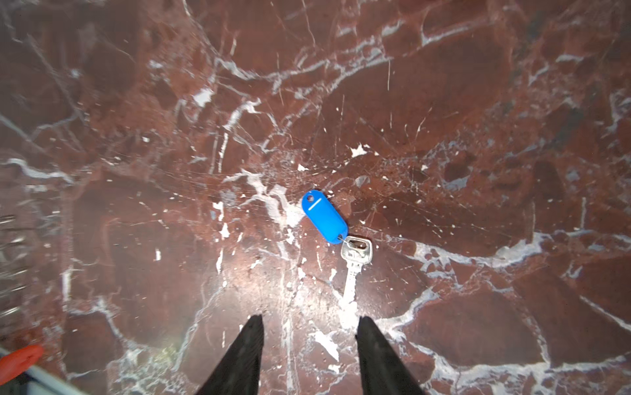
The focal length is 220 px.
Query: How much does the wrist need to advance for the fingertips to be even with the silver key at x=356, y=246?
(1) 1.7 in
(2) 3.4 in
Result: 2
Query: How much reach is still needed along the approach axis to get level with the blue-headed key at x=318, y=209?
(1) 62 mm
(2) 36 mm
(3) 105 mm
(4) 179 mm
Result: 3
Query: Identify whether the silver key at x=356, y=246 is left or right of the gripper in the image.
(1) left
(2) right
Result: 2
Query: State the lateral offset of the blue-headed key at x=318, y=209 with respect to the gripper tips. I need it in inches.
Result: Right by 0.5 in.
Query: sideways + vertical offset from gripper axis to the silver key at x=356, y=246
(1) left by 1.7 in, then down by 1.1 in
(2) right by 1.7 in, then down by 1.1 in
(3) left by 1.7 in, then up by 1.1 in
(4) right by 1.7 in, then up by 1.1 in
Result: 2
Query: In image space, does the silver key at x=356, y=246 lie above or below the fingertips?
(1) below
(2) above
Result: 2
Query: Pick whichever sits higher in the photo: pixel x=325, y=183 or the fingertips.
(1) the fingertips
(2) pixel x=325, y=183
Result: 2
